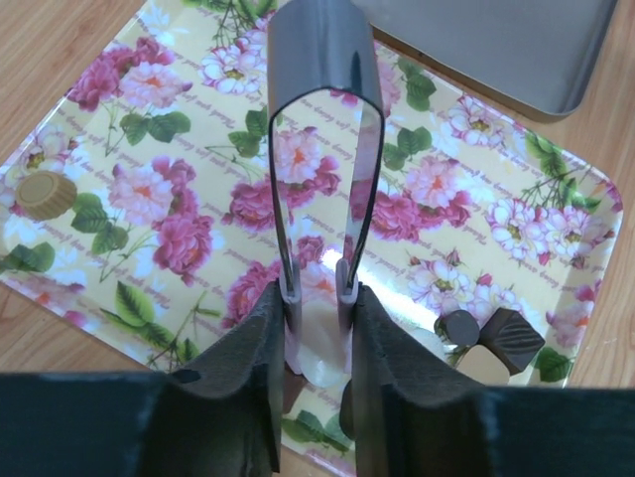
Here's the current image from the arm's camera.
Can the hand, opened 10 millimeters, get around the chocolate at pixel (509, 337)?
No.
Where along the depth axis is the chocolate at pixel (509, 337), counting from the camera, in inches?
8.6 inches.
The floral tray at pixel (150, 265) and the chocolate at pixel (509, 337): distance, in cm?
18.5 centimeters.
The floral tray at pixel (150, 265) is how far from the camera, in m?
0.216 meters.
